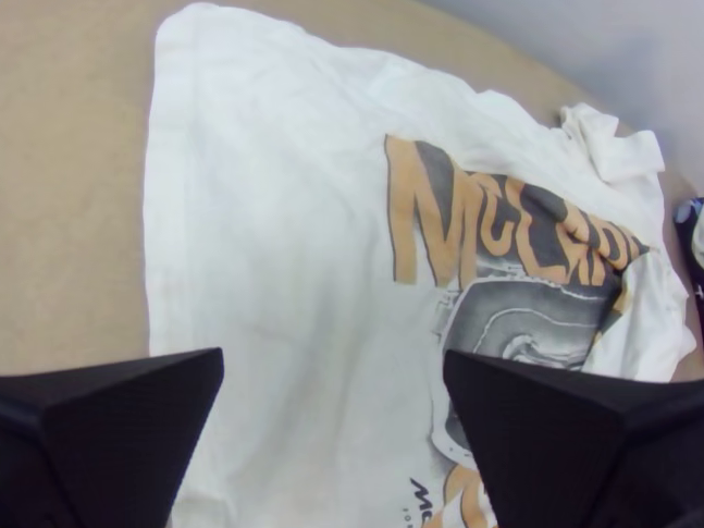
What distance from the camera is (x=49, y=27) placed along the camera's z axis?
189 mm

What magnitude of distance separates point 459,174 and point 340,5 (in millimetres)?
195

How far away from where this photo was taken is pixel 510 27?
14.77 inches

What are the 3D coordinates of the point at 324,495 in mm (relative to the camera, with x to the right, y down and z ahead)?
(-15, 140, 196)

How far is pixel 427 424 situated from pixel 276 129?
0.216 m

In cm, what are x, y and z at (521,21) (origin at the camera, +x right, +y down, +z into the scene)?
(21.6, -30.1, 36.2)

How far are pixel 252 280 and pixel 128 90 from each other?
0.162m

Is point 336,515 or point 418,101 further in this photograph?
point 418,101

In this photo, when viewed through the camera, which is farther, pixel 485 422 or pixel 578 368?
pixel 578 368

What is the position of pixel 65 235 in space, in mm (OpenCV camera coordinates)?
(-169, -17, 176)

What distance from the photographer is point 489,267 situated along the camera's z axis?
271 mm

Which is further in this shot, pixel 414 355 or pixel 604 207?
pixel 604 207

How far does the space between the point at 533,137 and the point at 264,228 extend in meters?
0.257

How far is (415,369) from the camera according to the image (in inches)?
9.18

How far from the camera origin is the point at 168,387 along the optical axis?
7.2 cm

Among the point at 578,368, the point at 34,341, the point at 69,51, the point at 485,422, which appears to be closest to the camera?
the point at 485,422

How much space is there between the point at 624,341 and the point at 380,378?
0.264 m

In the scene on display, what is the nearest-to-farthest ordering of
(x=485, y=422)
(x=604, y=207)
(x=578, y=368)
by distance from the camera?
(x=485, y=422), (x=578, y=368), (x=604, y=207)

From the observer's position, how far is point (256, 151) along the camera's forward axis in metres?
0.224

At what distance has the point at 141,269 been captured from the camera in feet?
0.623

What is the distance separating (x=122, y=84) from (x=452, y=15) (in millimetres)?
358

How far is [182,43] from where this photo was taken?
207 mm

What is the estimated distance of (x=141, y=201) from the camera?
19.7 centimetres
